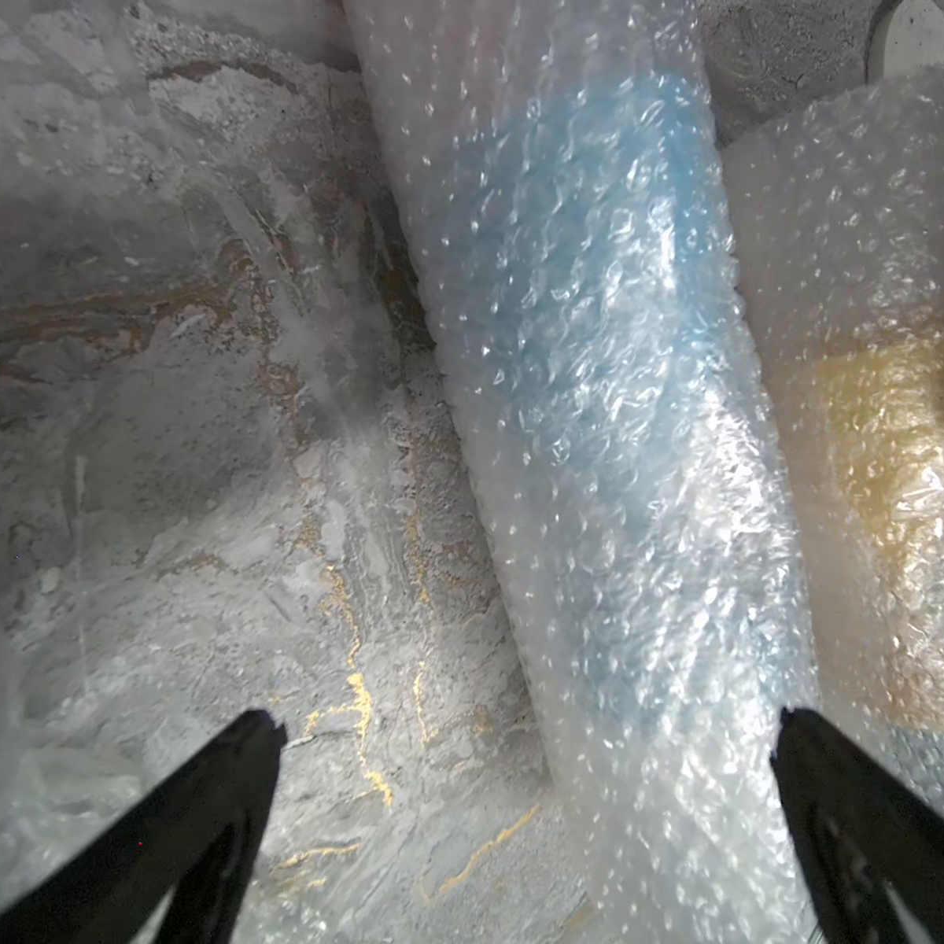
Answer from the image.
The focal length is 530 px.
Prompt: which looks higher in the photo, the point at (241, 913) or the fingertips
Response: The fingertips.

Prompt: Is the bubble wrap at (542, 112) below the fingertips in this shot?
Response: No.

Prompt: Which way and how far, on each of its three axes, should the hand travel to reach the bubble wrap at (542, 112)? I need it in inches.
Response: Right by 0.1 inches; up by 3.9 inches; forward by 3.4 inches.

